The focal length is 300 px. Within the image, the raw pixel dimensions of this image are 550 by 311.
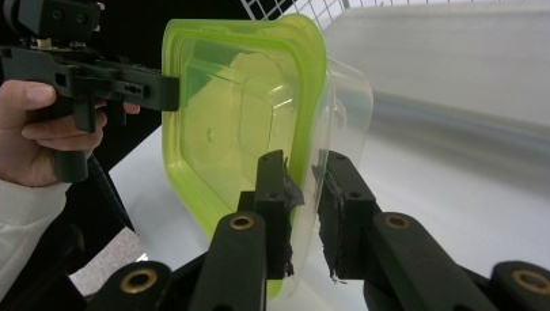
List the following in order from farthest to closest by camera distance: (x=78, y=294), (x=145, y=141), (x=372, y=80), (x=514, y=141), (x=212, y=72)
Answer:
(x=145, y=141) → (x=78, y=294) → (x=372, y=80) → (x=514, y=141) → (x=212, y=72)

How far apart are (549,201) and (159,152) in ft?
1.51

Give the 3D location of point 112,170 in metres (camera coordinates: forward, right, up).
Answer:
(0.508, -0.281, -0.026)

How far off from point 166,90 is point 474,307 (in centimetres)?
21.1

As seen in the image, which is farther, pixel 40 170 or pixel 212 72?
pixel 40 170

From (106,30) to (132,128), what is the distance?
0.36m

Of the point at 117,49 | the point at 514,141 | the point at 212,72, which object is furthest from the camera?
the point at 117,49

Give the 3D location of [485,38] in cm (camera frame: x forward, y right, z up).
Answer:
(27.9, 20.1, 11.1)

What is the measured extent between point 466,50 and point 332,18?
22.9 centimetres

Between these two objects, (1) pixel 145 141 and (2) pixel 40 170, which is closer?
(2) pixel 40 170

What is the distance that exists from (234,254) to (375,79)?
303 mm

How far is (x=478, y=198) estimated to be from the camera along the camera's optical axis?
0.21m

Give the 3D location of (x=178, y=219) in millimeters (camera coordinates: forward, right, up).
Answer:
(345, -113, -75)

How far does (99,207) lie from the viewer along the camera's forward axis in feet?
4.00

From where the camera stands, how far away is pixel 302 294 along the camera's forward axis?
8.85 inches

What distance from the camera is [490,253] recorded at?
18.4cm

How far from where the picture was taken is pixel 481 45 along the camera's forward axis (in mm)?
276

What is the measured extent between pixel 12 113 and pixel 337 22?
39.8 centimetres

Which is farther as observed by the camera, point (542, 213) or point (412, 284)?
point (542, 213)

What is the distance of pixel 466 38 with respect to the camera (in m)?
0.29

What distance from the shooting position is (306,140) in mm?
79

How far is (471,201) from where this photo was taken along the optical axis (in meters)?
0.21

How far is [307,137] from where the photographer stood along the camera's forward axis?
0.08 meters
